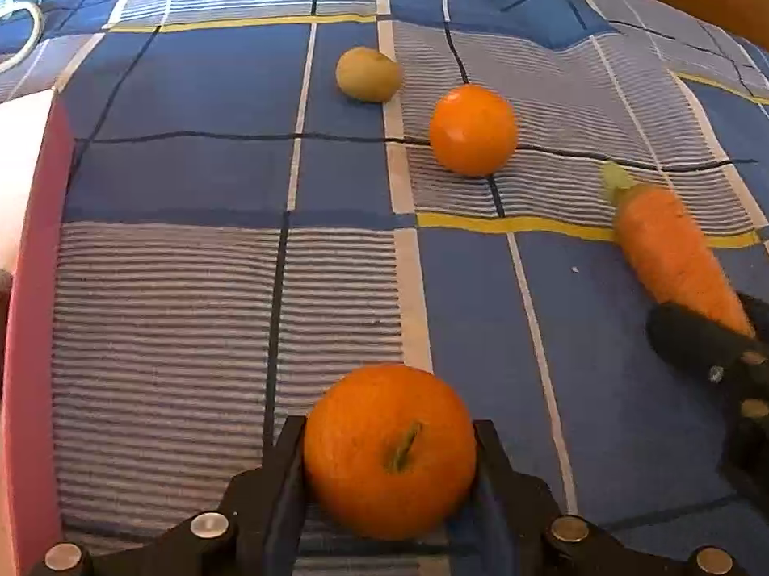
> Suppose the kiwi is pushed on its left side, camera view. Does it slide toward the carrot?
yes
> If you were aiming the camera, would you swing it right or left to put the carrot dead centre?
right
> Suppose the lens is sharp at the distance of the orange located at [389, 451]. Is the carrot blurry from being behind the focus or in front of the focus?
behind the focus
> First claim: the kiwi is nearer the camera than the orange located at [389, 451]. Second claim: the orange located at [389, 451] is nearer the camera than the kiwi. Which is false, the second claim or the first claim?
the first claim
